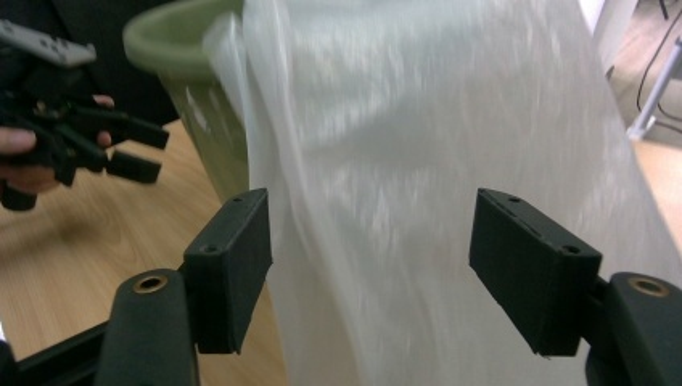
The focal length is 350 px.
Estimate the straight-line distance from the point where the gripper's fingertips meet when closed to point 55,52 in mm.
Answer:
306

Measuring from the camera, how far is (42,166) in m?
0.279

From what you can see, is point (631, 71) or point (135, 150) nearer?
point (135, 150)

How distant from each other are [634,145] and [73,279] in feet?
2.035

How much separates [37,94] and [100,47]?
37.31 inches

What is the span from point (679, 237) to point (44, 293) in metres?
0.554

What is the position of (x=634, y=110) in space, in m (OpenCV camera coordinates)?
(1.457, -0.408, 1.717)

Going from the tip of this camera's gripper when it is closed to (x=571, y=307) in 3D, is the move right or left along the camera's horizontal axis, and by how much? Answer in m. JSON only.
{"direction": "right", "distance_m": 0.040}

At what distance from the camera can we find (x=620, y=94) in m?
1.871

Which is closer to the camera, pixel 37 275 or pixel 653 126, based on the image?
pixel 37 275

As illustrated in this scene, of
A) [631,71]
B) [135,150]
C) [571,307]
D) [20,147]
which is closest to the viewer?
[571,307]

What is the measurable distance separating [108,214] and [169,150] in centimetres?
13.6

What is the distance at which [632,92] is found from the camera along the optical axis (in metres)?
1.870

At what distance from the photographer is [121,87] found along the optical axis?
43.73 inches

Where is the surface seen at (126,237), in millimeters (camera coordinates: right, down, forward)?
(-219, 46, 356)

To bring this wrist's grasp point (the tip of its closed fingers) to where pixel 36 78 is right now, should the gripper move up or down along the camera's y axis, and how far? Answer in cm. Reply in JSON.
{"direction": "up", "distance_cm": 9.7}

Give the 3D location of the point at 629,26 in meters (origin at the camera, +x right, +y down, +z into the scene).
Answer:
(2.327, -1.334, 2.794)

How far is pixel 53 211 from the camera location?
40.1cm

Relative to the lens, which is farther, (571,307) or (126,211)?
(126,211)

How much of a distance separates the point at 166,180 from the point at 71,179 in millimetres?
148

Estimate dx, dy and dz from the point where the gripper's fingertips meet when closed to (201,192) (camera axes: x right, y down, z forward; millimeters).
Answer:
(-170, -7, 295)

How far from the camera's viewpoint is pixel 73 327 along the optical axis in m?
0.275

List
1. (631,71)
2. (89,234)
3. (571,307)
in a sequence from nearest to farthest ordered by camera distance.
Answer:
(571,307), (89,234), (631,71)

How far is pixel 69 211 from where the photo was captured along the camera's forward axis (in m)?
0.398

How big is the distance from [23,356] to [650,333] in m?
0.364

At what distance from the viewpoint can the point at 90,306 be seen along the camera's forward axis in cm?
29.1

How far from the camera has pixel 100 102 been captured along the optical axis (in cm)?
36.0
